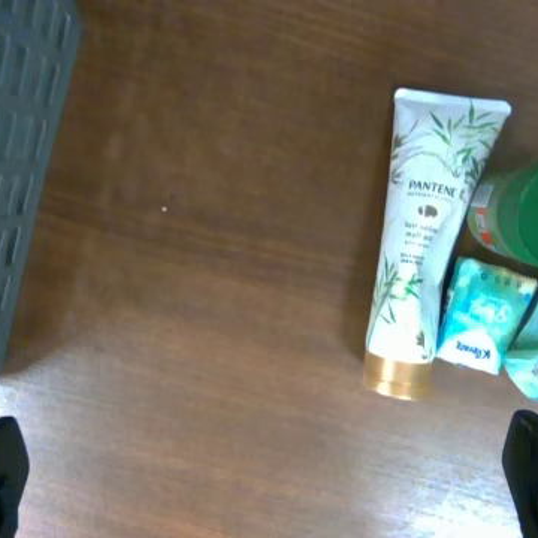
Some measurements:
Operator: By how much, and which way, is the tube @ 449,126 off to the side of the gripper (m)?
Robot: right by 0.121
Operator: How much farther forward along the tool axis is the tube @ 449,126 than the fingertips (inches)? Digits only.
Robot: 10.4
